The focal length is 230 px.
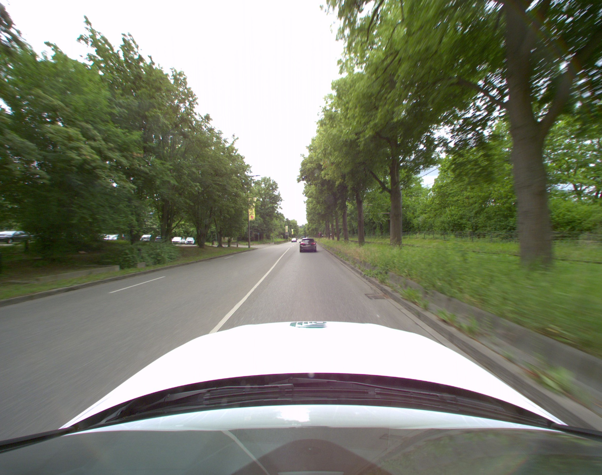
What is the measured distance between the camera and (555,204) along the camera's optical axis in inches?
697

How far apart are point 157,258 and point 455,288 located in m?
15.4

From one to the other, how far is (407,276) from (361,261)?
3153 millimetres

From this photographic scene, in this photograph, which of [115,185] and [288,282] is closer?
[288,282]

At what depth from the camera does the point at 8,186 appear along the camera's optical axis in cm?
999

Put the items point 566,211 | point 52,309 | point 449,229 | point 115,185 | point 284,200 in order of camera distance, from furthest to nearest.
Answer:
point 284,200, point 449,229, point 566,211, point 115,185, point 52,309

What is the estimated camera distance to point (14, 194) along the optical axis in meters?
10.1

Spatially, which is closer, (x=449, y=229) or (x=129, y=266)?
(x=129, y=266)

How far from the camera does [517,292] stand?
3.06 m

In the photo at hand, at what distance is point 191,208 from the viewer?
20.9m

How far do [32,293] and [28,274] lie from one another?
4.00 metres

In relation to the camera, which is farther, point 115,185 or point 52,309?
point 115,185

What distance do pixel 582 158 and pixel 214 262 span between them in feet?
109

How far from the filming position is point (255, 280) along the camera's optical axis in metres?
8.10

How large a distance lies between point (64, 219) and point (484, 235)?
54.0 ft

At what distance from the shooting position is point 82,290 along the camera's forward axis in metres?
7.57

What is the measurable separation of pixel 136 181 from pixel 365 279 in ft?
41.6

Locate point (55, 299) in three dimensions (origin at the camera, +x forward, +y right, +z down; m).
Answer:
(6.36, -7.06, 1.77)

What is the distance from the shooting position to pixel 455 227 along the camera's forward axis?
28664 millimetres

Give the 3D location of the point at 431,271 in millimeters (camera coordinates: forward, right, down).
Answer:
(4924, 2755, 762)

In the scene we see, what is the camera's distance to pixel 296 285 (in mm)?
7188

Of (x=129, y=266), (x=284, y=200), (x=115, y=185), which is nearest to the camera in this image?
(x=115, y=185)

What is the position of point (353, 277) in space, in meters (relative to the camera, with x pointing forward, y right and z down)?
(8.44, 1.79, 1.54)
